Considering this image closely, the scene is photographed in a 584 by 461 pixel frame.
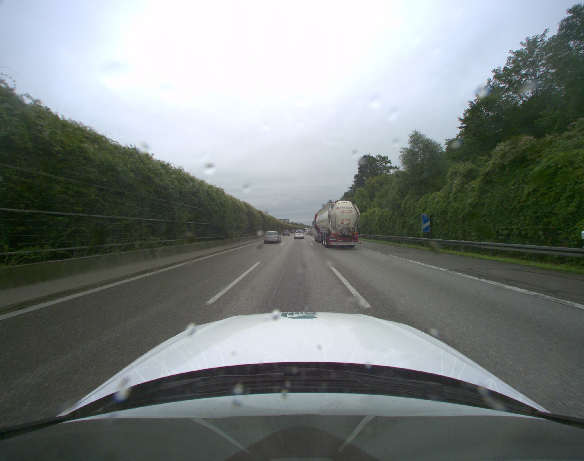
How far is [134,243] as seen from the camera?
8.64 m

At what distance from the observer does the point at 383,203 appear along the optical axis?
1130 inches

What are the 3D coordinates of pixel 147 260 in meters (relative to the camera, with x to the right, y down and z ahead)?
(-5.90, 1.24, 8.68)

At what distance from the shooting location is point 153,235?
10144 mm

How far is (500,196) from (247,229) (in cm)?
2488

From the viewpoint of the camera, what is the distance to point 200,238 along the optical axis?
48.3 ft

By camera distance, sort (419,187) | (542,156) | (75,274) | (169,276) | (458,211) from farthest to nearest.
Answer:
(419,187)
(458,211)
(542,156)
(169,276)
(75,274)

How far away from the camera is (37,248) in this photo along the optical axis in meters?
5.46

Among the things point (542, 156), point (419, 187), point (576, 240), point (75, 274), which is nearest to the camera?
point (75, 274)

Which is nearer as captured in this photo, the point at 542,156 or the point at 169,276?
the point at 169,276

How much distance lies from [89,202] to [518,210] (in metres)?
18.6

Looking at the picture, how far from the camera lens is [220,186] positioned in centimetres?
1906

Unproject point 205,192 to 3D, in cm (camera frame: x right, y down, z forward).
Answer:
(-625, -253, 1513)

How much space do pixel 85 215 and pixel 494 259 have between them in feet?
53.0

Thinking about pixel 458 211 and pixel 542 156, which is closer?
pixel 542 156

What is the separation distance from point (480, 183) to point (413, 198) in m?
7.59

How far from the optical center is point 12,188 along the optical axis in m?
5.15

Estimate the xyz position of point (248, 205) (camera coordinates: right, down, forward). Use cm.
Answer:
(-618, -307, 2846)

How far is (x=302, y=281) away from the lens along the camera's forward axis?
6.48 meters

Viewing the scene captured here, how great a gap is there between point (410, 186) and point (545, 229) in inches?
511

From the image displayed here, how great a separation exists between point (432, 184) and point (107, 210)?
78.4 ft

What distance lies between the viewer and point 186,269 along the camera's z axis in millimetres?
8791
